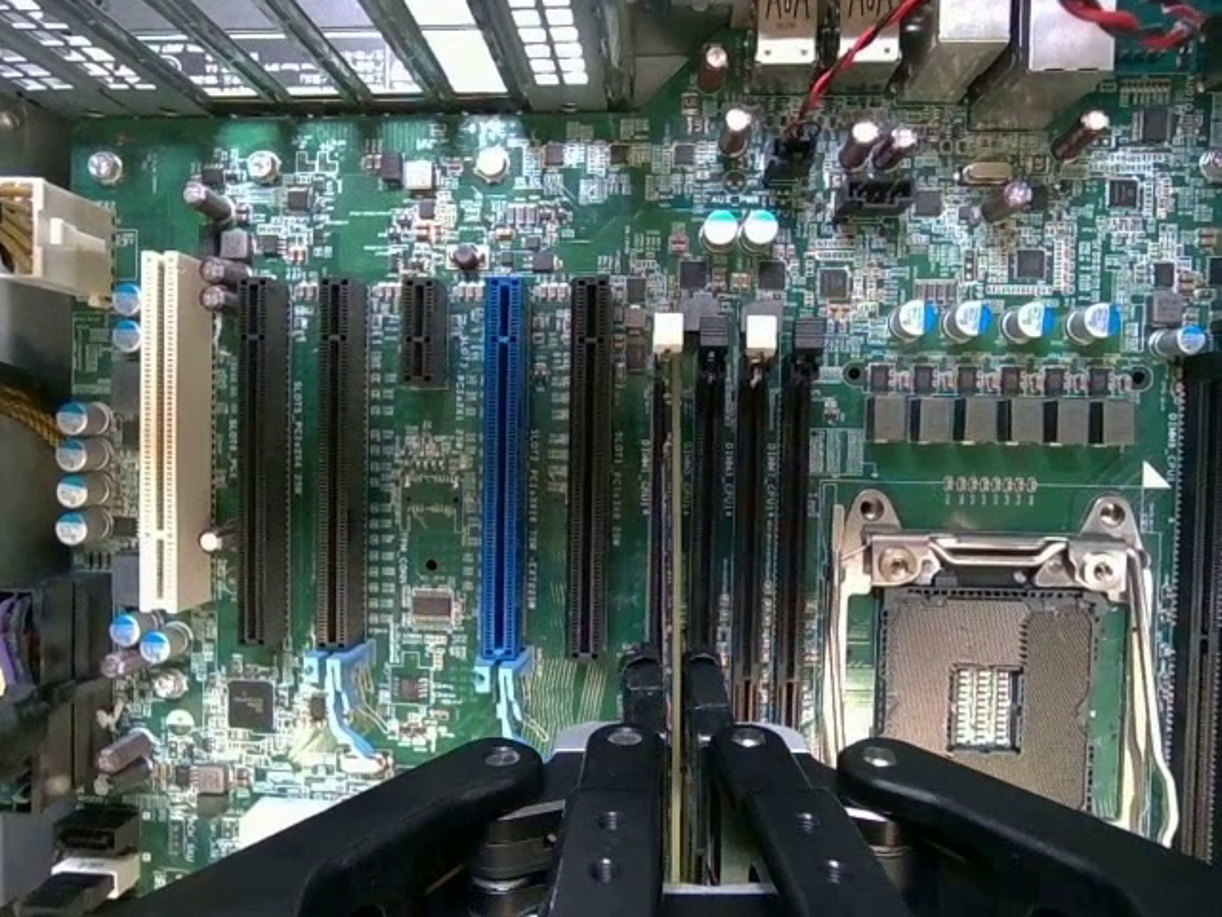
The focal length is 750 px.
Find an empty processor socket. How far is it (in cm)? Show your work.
Pixel: (995, 669)
Endpoints: (879, 678), (1086, 701)
Apparent size = √((1086 − 879)² + (701 − 678)²) = 208 px
Physical size ≈ 4.9 cm
Depth = focal length × physical size / apparent size = 750 × 4.9 / 208 = 17.7 cm
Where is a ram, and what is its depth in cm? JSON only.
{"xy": [661, 518], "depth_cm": 18.2}
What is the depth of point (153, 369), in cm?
17.6
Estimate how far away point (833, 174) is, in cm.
18.0
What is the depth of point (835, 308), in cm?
18.0
